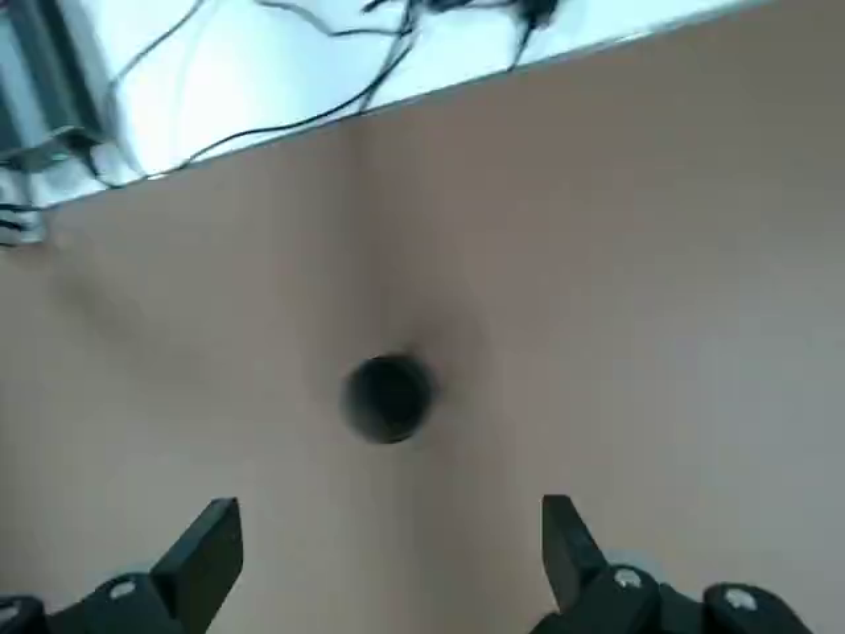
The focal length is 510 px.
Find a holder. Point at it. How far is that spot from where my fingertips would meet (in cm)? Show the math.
Where the fingertips would meet: at (396, 498), depth ≈ 15.6 cm
Holder: at (387, 396), depth ≈ 60.4 cm
Ahead = object depth - fingertip depth = 60.4 - 15.6 = 44.8 cm
Right of the fingertips ≈ -3.5 cm
Down from the fingertips ≈ 3.7 cm
Total distance = √(ahead² + right² + down²) = √(44.8² + (-3.5)² + 3.7²) = 45.1 cm
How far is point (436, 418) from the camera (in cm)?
61.4
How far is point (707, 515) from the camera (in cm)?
57.3
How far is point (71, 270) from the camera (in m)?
0.68
